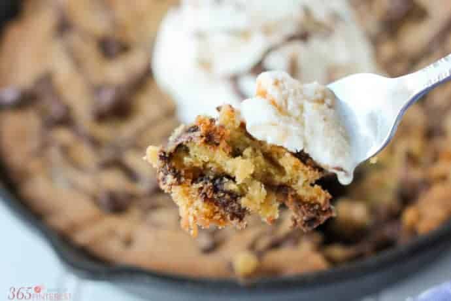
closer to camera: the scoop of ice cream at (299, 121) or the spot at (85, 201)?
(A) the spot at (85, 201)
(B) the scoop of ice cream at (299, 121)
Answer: B
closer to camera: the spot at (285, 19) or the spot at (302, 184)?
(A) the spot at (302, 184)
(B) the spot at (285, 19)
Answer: A
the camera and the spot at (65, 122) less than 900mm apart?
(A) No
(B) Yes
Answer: B
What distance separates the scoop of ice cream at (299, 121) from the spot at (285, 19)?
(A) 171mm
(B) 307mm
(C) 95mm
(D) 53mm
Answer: C
